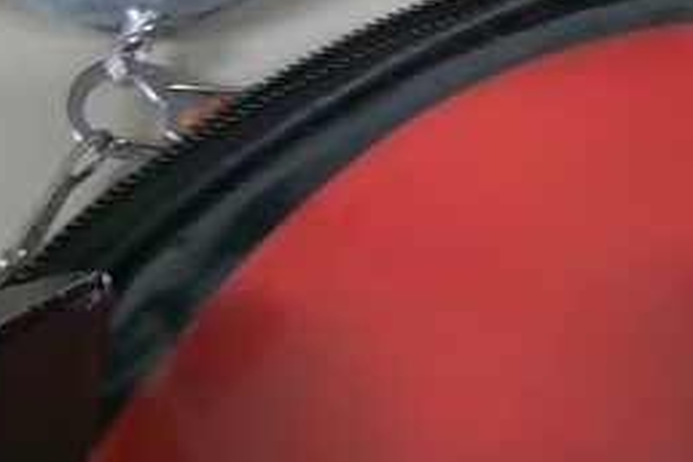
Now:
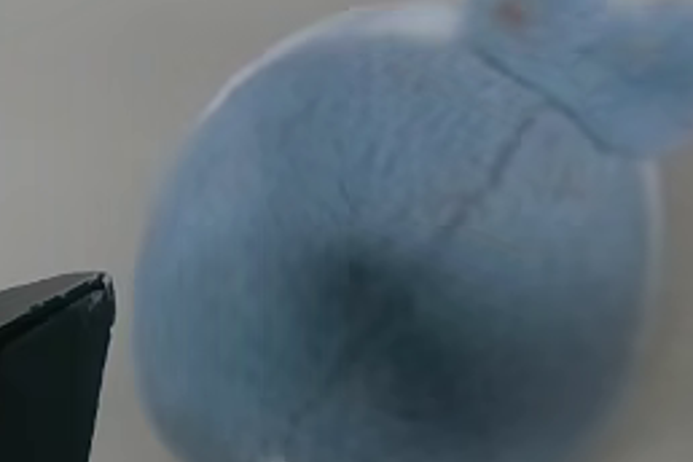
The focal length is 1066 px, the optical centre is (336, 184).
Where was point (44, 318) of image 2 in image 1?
on the gripper
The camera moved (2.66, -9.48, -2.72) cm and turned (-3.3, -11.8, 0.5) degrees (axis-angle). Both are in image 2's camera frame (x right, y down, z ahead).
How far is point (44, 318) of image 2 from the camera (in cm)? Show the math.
Match in image 1: it moves with the camera, so can't triangulate
Estimated depth ≈ 8.6 cm
